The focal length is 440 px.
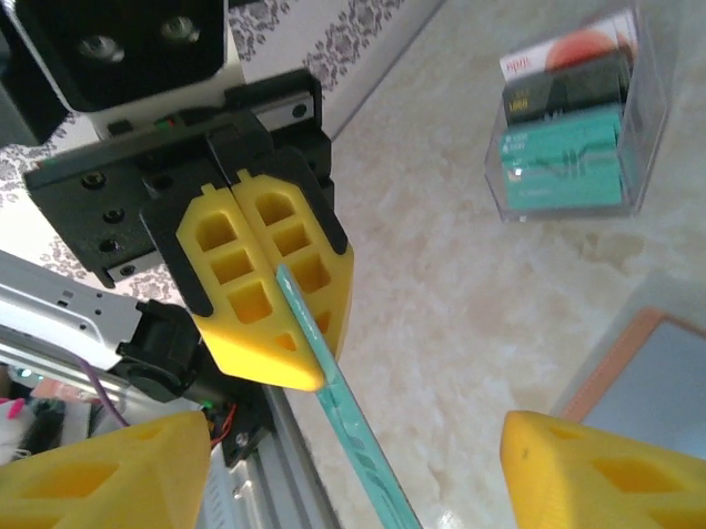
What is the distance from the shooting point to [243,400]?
48.4cm

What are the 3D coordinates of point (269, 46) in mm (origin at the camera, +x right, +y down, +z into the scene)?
(-132, -345, 688)

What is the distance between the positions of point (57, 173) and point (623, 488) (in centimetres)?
15.4

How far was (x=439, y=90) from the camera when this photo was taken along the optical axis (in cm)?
56.4

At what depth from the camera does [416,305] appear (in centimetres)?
39.0

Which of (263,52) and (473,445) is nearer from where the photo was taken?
(473,445)

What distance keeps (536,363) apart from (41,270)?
0.420 meters

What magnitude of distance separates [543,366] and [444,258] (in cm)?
14.1

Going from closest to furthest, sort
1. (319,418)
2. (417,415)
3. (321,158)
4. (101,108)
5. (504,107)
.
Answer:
(101,108) → (321,158) → (417,415) → (504,107) → (319,418)

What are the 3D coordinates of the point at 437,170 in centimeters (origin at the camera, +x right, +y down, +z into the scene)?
(9.2, -10.2, 47.4)

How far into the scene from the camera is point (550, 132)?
0.311 metres

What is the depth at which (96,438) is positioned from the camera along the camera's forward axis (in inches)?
3.00

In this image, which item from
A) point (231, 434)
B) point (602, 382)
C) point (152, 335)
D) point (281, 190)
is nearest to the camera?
point (281, 190)

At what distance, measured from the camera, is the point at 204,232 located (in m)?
0.128

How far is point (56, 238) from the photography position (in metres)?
0.634

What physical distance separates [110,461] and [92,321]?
38.8 cm

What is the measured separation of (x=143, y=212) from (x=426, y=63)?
60.2cm

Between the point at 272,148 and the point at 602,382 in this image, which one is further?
the point at 602,382

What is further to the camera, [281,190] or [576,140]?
[576,140]

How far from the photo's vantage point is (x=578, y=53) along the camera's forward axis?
0.308 metres

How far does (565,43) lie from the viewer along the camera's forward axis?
12.21 inches

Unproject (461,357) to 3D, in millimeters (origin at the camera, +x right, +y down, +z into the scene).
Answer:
(81, 70, 328)

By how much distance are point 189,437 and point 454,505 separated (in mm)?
243
